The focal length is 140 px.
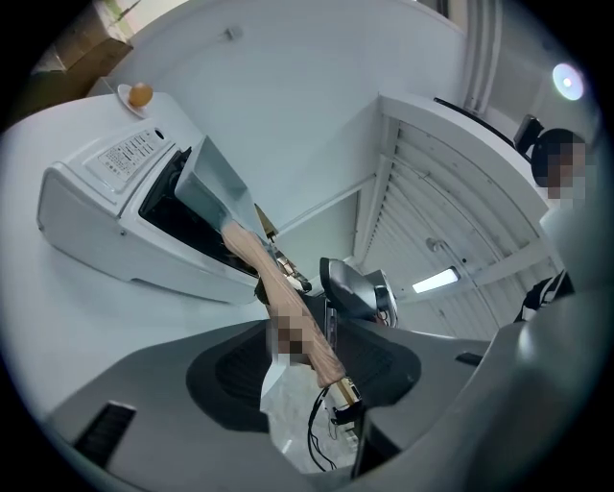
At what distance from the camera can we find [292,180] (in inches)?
56.89

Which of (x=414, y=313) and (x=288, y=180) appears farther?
(x=414, y=313)

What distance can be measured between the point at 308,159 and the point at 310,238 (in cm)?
182.1

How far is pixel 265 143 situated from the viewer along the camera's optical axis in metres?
1.026

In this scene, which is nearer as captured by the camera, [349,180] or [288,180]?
[288,180]

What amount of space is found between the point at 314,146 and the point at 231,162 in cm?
77.6

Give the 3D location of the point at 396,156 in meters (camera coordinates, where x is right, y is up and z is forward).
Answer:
(1.245, 1.243, 1.634)

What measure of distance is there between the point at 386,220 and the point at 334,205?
120.9 centimetres

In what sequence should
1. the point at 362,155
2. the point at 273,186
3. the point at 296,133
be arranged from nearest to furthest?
the point at 296,133
the point at 273,186
the point at 362,155

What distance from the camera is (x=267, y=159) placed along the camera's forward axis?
3.773ft

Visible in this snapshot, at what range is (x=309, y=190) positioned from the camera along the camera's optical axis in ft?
5.499

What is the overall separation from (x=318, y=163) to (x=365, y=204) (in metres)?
1.588

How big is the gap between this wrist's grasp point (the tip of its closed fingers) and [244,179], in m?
1.383

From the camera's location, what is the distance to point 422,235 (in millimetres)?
1972

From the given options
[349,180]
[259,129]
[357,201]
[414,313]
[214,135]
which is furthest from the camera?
[414,313]

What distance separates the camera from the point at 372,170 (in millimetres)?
1896

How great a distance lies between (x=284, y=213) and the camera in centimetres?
178.5

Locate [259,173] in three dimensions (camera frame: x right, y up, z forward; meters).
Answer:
(-0.437, 0.663, 1.215)

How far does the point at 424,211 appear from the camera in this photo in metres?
1.711

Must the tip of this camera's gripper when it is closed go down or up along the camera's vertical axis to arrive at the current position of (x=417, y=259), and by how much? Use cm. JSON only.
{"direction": "down", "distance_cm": 22.3}

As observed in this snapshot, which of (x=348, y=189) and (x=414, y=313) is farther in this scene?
(x=414, y=313)

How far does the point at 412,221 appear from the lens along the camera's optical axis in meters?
2.066

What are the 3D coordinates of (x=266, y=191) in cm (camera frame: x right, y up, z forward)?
(-42.0, 55.3, 140.5)

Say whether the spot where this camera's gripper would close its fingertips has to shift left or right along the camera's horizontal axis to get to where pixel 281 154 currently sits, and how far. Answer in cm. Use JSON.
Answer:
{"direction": "left", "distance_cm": 23.8}

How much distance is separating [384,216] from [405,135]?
1.681 metres

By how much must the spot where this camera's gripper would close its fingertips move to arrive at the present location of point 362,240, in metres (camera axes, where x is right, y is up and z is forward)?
(1.542, 0.187, 3.812)

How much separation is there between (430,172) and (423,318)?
3.536 metres
